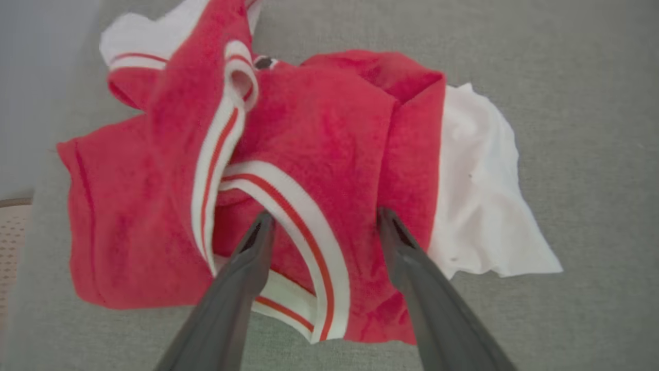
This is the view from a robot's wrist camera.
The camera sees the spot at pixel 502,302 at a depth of 16.6 cm.
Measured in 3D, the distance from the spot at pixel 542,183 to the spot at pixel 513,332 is 11.0 cm.
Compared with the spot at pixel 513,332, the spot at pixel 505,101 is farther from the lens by 5.3 cm.
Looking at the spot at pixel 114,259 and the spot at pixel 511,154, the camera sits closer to the spot at pixel 114,259.
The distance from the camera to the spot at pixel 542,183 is 18.9 cm.
